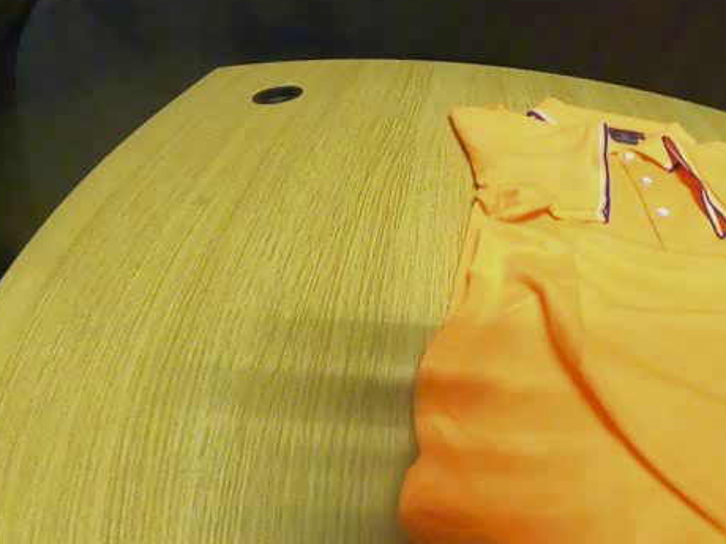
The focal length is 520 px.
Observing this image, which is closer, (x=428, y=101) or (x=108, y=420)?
(x=108, y=420)

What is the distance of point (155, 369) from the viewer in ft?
0.87

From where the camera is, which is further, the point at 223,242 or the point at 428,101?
the point at 428,101

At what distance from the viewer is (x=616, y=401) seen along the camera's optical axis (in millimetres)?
211

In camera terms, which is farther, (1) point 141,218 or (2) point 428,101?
(2) point 428,101

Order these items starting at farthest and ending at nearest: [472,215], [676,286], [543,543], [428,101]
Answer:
1. [428,101]
2. [472,215]
3. [676,286]
4. [543,543]

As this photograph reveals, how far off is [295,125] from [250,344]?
0.30 m

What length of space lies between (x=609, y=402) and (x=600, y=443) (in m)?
0.02

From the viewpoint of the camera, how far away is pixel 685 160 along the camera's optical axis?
15.69 inches

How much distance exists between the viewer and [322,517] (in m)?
0.19

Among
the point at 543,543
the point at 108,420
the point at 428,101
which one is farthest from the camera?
the point at 428,101

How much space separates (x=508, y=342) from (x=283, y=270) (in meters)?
0.15

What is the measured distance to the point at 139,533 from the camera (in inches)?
7.58

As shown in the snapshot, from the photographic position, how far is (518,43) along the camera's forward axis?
0.59 m

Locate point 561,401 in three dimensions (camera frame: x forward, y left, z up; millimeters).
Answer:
(219, -93, -69)

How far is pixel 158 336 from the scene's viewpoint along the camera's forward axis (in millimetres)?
283

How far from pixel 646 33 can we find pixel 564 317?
543 millimetres

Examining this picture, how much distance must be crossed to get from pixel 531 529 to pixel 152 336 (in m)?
0.24

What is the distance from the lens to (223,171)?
0.42 m

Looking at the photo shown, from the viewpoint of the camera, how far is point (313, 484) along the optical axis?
0.21m

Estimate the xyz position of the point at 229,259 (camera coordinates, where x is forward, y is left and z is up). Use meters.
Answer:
(0.330, 0.090, 0.013)

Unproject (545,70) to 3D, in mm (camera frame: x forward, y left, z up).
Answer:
(615, -217, 326)

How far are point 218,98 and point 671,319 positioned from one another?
557 millimetres
